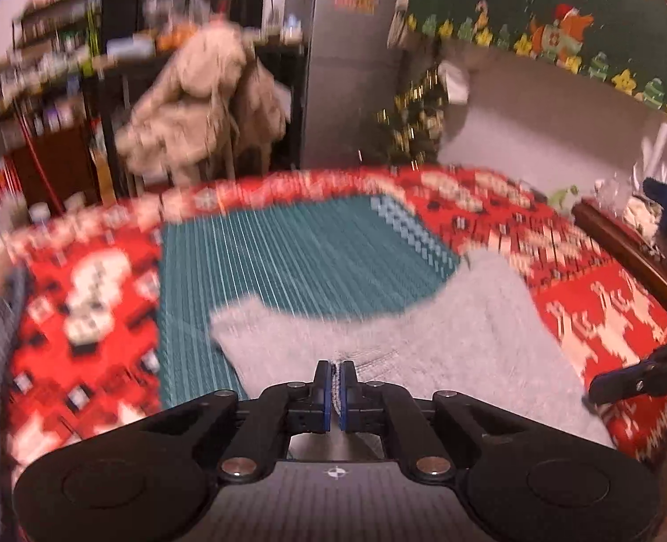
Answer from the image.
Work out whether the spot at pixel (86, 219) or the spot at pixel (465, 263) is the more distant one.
The spot at pixel (86, 219)
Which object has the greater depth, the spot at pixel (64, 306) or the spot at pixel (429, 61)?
The spot at pixel (429, 61)
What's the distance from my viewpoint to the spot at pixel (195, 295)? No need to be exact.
Around 10 inches
